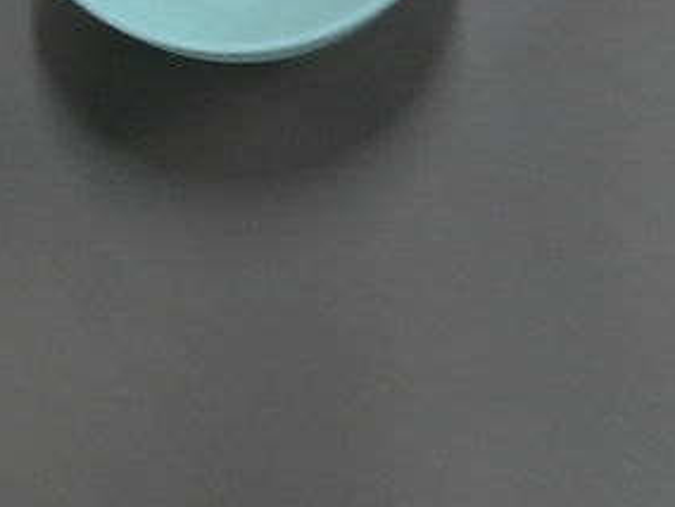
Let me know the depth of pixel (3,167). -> The camera is 34.0 centimetres from pixel (3,167).
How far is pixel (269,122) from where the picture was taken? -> Approximately 34.1 centimetres.
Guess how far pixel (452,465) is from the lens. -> I'd say 32.8 centimetres.
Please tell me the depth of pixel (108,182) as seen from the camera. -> I'd estimate 33.9 centimetres.
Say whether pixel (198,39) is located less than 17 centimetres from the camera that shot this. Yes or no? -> No.
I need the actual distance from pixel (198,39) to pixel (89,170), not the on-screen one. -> Roughly 5.9 centimetres in a straight line.
